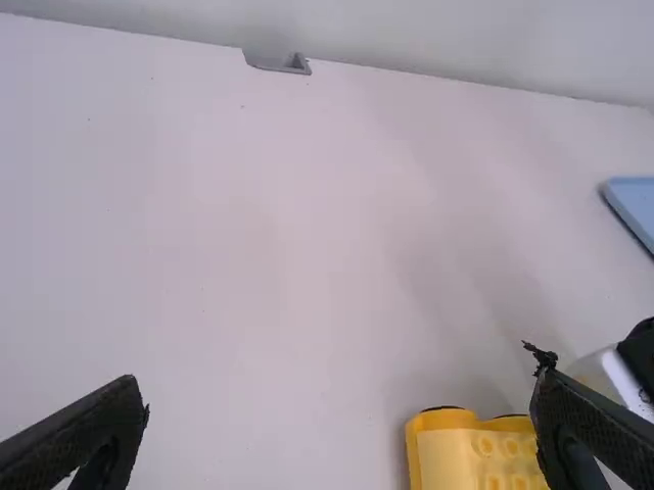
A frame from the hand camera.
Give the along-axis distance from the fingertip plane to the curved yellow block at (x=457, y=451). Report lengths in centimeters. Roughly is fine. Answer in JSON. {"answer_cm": 6}
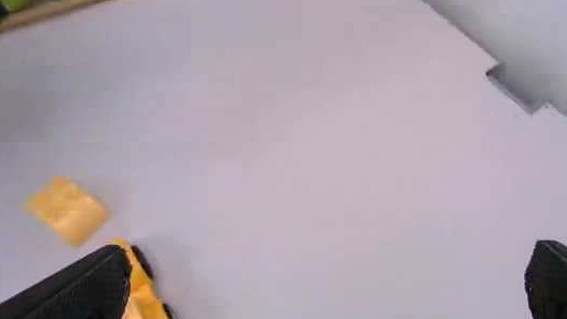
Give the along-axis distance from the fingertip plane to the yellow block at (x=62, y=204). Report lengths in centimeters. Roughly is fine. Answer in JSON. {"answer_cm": 17}
